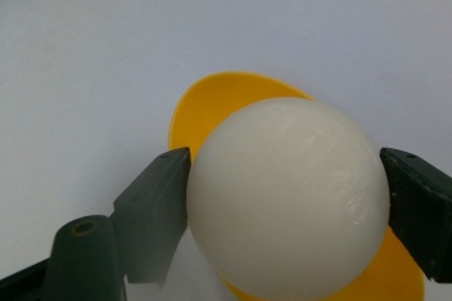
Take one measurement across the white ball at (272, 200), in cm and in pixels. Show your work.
Actual size ≈ 6.0 cm
Edges: (188, 200), (388, 200)
Apparent size = 388 - 188 = 200 px
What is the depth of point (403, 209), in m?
0.08
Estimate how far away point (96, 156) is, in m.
0.18
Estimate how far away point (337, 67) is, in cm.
19.4
